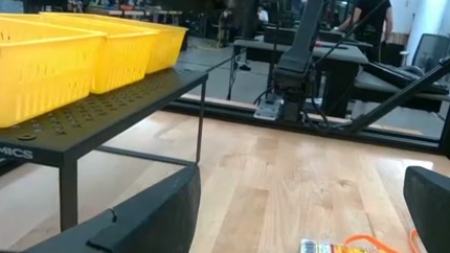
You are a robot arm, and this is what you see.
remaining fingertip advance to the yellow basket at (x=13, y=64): 10 cm
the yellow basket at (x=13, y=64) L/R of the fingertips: Left
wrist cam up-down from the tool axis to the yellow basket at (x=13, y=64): Up 2 cm
